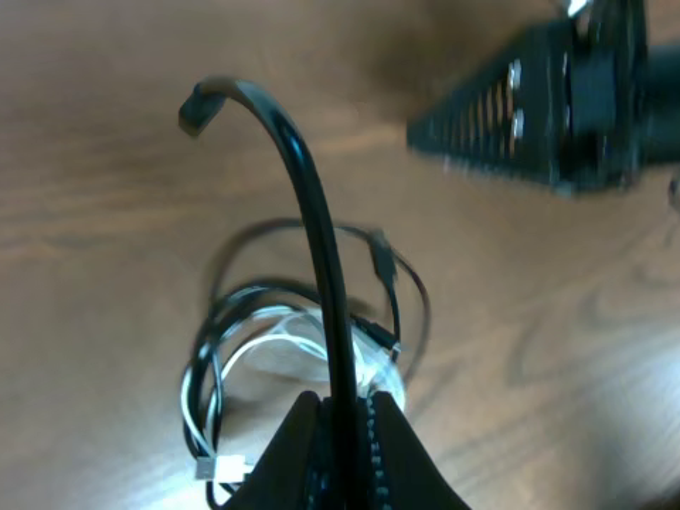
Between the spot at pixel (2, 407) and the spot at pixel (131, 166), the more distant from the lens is the spot at pixel (131, 166).
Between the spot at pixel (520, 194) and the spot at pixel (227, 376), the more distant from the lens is the spot at pixel (520, 194).
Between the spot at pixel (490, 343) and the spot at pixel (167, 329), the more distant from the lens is the spot at pixel (490, 343).
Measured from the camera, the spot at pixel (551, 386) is 38.6 cm away.
